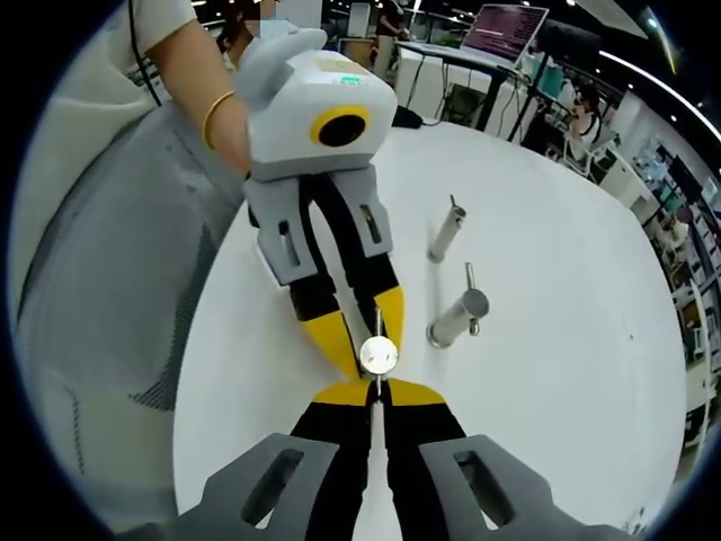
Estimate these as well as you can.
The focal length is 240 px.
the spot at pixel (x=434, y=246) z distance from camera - 22.0 cm.
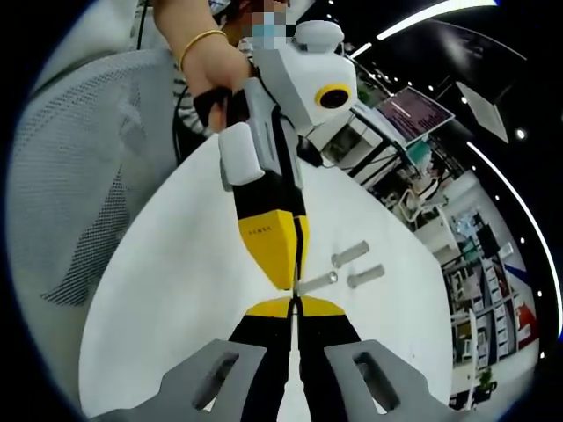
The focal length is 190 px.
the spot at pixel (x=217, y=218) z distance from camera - 22.0 cm.
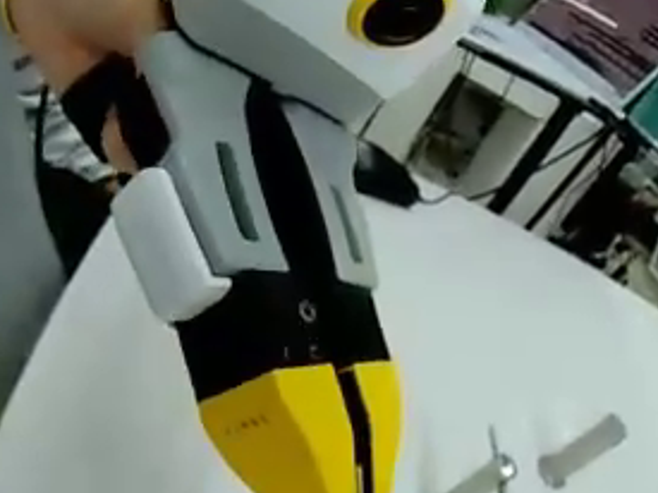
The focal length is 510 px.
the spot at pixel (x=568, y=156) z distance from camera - 189.7 cm.
